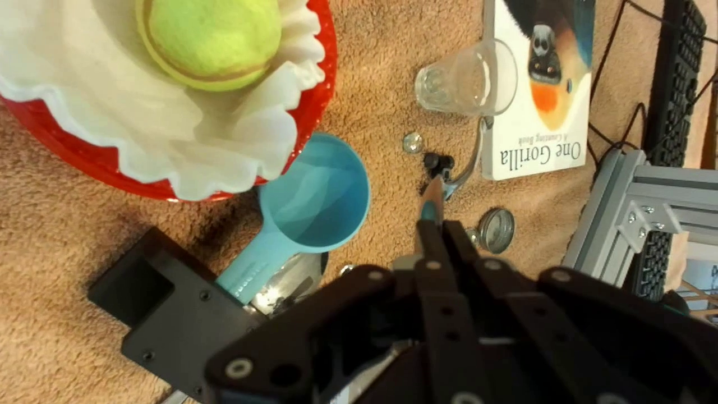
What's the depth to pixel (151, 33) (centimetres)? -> 17.7 centimetres
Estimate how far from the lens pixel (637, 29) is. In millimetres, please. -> 526 millimetres
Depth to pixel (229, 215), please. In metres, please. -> 0.248 metres
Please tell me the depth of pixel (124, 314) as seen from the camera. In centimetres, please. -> 21.1 centimetres
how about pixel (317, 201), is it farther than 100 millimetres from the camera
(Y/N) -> Y
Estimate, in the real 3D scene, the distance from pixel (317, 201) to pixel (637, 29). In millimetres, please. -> 507 millimetres
